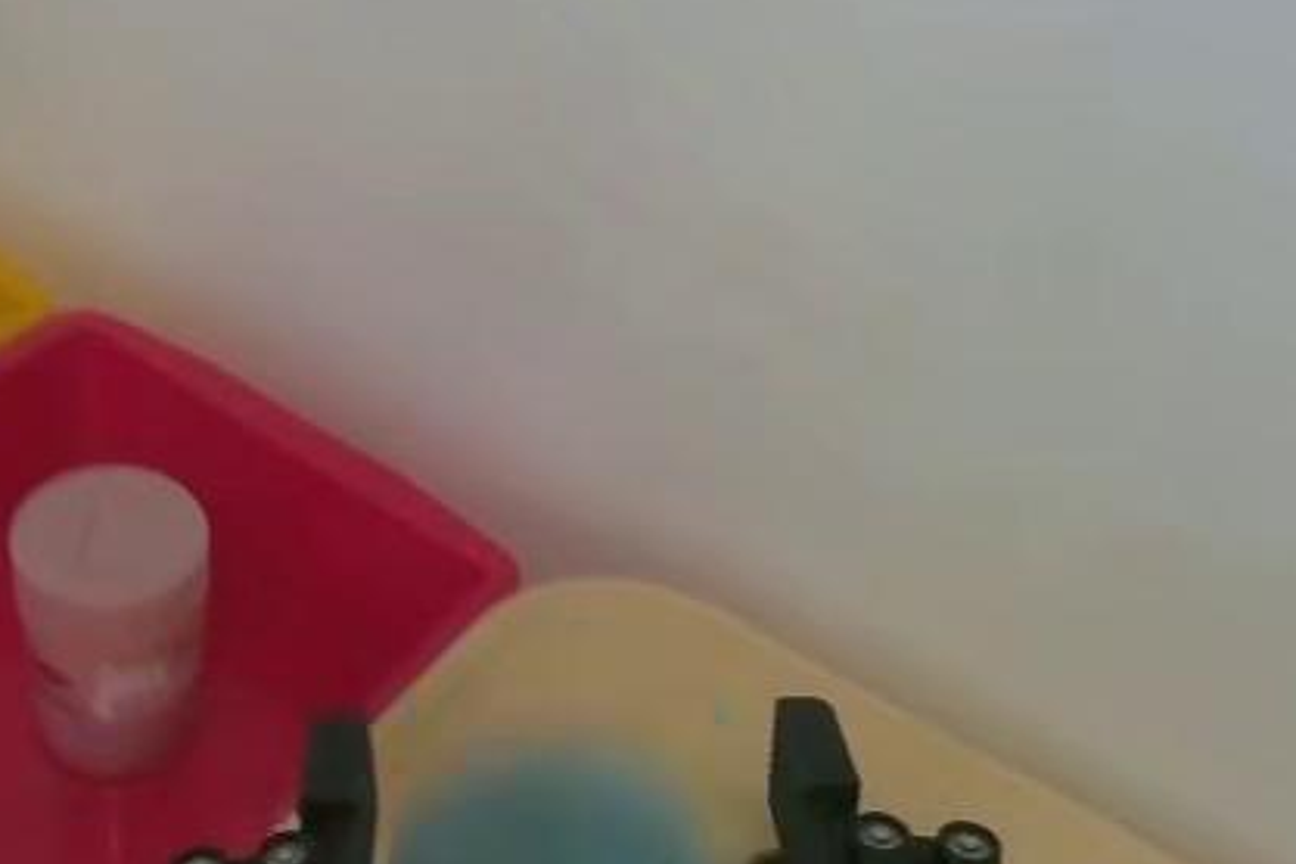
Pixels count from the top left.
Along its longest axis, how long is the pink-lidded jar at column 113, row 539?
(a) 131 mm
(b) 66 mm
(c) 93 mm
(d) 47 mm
(c)
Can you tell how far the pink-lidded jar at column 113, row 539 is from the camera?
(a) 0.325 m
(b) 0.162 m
(a)
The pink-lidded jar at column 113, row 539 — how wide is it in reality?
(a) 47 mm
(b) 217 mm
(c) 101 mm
(a)
